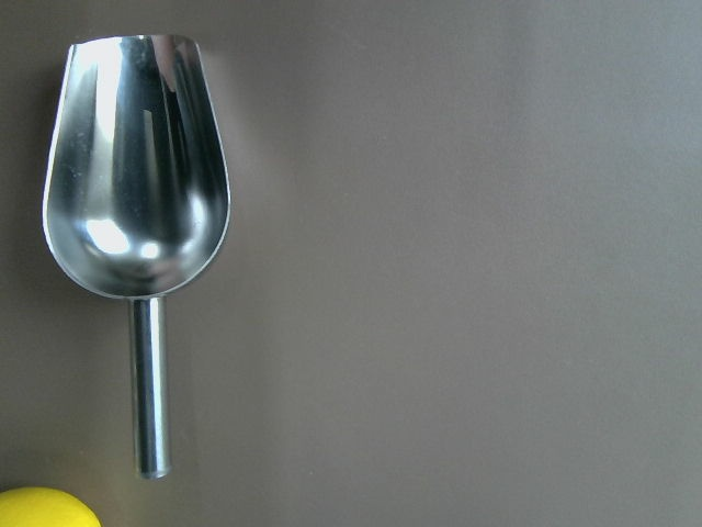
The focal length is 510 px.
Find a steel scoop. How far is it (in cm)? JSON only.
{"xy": [137, 187], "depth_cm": 27.7}
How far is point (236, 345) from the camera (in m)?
0.315
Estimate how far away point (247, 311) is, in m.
0.311
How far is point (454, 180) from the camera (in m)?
0.299
